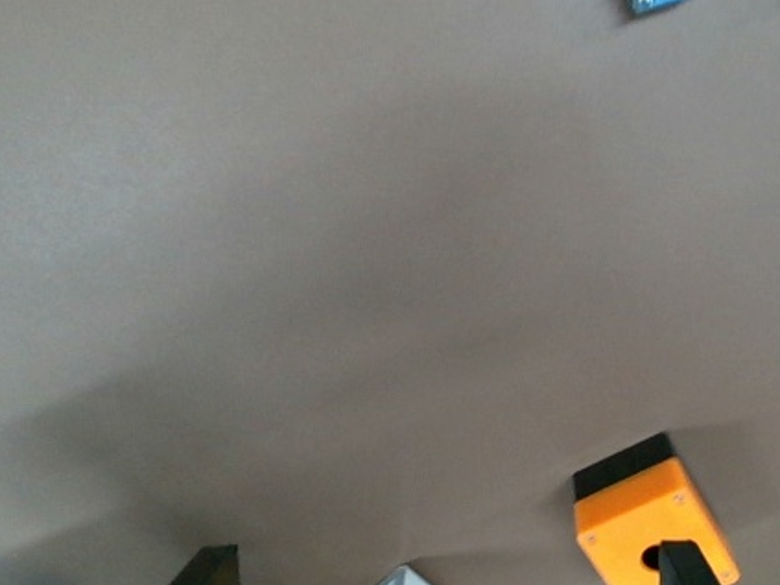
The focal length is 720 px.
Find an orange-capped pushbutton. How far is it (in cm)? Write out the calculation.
Pixel: (637, 501)
Endpoints: (591, 559), (703, 503)
Span in pixels = √((703 - 591)² + (559 - 503)²) = 125 px
Physical span ≈ 7.5 cm
Distance from the camera = focal length · physical span / span in pixels = 720 · 7.5 / 125 = 43.2 cm
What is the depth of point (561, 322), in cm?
43.9
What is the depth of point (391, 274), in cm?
43.3
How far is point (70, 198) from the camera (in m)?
0.425
